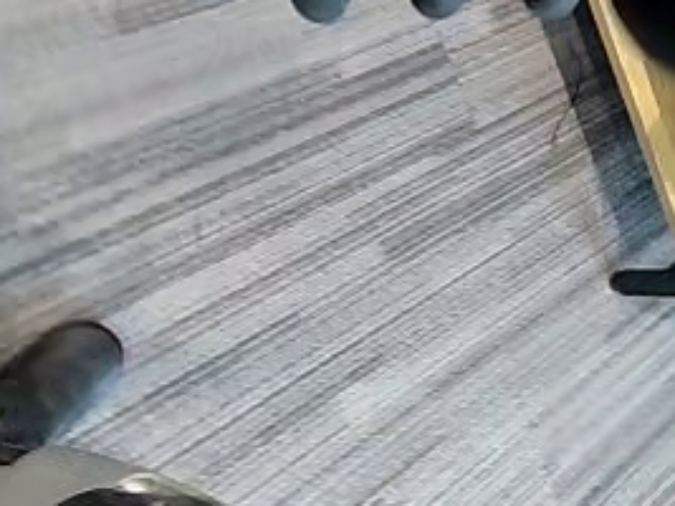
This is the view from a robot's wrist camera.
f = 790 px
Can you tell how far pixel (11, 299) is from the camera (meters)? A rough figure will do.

0.61

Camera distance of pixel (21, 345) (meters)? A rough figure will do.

0.61

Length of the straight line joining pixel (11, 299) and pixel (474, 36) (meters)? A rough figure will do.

0.52

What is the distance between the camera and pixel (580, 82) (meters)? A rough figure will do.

0.91

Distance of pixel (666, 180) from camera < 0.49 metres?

No

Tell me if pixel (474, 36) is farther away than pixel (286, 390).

Yes

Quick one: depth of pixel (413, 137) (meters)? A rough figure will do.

0.79

